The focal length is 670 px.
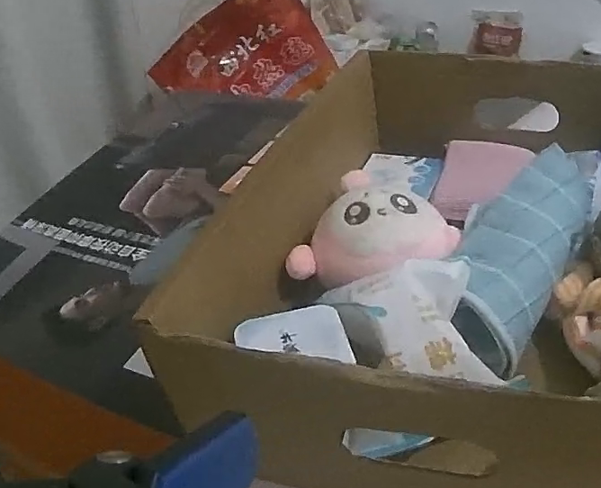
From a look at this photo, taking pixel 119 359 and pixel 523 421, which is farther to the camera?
pixel 119 359

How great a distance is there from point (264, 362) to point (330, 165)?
0.243 metres

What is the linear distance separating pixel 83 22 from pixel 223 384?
3.442 ft

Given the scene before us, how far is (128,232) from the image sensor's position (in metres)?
0.629

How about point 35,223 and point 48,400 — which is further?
point 35,223

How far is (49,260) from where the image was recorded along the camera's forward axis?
614 millimetres

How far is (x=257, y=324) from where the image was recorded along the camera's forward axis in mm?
361

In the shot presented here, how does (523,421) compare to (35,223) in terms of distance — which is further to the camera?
(35,223)

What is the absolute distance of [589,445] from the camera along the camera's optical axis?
0.804 feet

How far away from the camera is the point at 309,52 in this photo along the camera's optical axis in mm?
1600

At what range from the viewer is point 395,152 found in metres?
0.591

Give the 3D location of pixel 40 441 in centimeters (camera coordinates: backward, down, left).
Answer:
(-58.3, 17.5, 25.2)

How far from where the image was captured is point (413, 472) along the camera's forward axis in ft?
0.983

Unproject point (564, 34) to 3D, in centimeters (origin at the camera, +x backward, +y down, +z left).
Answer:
(-186.2, -64.1, -76.6)

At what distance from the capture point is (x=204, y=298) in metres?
0.350

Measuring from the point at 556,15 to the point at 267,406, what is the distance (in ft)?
6.129

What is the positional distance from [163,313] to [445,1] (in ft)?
6.095

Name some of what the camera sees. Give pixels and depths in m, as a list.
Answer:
- brown cardboard box (522,475): 0.272 m
- pink plush doll (373,232): 0.402 m
- dark printed carton (108,232): 0.636 m
- rolled blue checked cloth (522,232): 0.379 m
